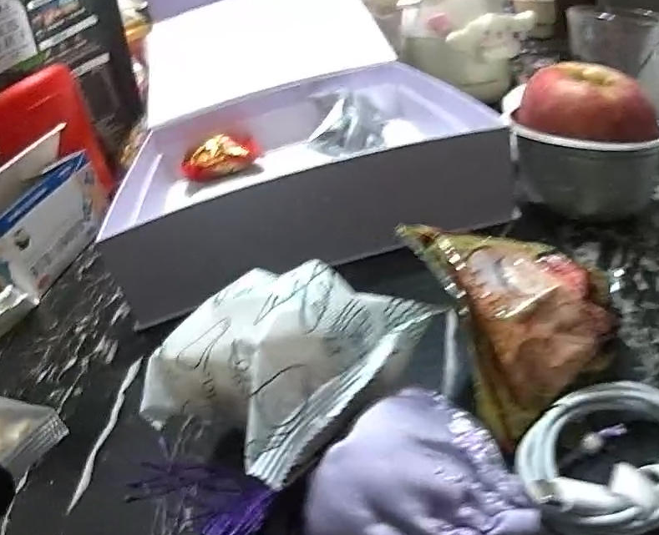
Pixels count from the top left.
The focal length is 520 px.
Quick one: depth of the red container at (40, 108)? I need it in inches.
From the viewpoint of this photo, the red container at (40, 108) is 15.5 in away.
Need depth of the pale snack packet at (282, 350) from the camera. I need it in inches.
Along the camera's viewing axis, the pale snack packet at (282, 350) is 5.6 in out.
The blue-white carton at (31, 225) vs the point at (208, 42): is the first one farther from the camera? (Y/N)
N
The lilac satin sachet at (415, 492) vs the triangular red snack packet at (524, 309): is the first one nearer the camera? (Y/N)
Y
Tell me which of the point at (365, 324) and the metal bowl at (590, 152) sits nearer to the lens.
Depth-wise, of the point at (365, 324) and the metal bowl at (590, 152), the nearer is the point at (365, 324).
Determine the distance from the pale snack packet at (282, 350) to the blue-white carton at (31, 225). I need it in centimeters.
The actual distance between the pale snack packet at (282, 350) and the blue-white carton at (31, 225) is close to 29.8 cm.
